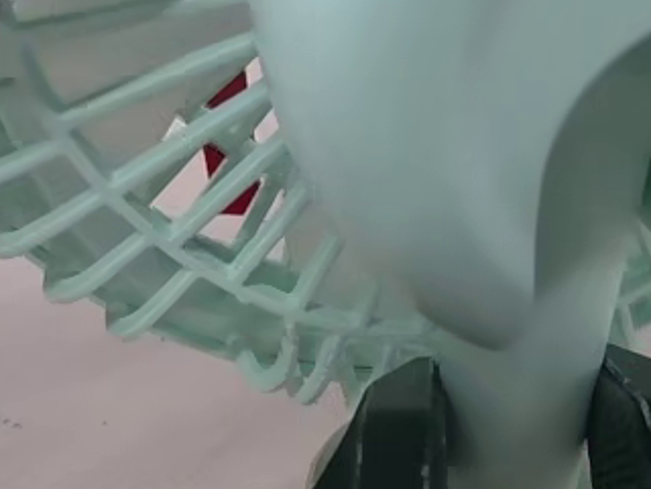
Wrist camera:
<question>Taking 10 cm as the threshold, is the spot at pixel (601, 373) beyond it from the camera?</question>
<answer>No</answer>
